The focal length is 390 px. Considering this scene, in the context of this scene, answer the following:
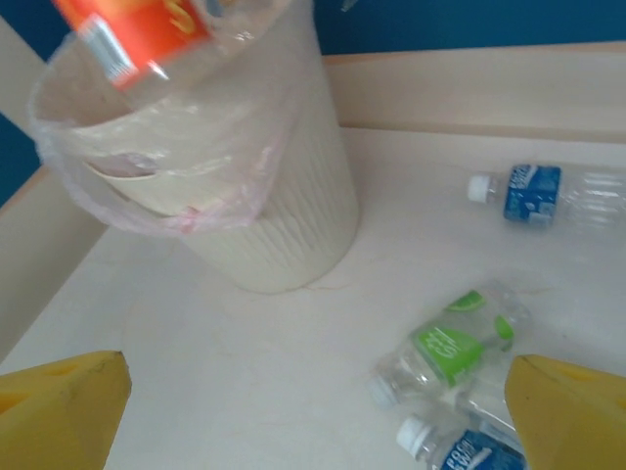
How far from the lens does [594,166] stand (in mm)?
455

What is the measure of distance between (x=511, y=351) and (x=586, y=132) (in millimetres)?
302

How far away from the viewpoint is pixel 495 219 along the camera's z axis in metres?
0.459

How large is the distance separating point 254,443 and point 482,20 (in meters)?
0.521

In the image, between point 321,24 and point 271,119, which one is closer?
point 271,119

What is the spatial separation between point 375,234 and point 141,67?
14.65 inches

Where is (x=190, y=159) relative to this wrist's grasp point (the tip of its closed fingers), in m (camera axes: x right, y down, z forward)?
(-0.092, -0.091, 0.195)

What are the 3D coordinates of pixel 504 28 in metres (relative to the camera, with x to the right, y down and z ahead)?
(0.213, -0.227, 0.420)

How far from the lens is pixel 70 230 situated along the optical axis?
70.4 cm

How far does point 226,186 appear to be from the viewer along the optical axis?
0.318m

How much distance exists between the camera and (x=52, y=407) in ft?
0.227

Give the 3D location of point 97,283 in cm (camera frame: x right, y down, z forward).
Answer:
(-35.0, 7.9, 62.5)

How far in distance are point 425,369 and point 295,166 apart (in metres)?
0.215

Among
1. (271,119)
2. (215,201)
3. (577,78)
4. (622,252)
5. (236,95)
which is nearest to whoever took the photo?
(236,95)

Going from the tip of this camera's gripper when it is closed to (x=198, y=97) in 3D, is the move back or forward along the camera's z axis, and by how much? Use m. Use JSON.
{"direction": "forward", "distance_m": 0.163}

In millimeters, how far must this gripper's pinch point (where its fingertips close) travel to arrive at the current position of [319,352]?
356

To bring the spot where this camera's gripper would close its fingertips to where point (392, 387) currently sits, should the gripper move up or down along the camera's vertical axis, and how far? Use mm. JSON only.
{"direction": "down", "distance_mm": 106}

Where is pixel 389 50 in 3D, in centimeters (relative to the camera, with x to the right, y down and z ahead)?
(10.3, -24.2, 50.3)

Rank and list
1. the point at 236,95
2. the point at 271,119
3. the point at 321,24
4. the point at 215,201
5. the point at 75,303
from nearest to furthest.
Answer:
1. the point at 236,95
2. the point at 271,119
3. the point at 215,201
4. the point at 321,24
5. the point at 75,303

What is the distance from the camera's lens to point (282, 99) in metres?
0.302

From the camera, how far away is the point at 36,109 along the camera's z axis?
0.330 metres

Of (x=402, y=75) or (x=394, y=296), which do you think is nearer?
(x=394, y=296)

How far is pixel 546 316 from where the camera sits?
0.380 metres

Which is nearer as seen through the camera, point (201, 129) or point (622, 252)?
point (201, 129)

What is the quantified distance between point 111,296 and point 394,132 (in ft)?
1.679

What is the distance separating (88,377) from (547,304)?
0.422 meters

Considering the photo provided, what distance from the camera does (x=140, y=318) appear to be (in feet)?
1.809
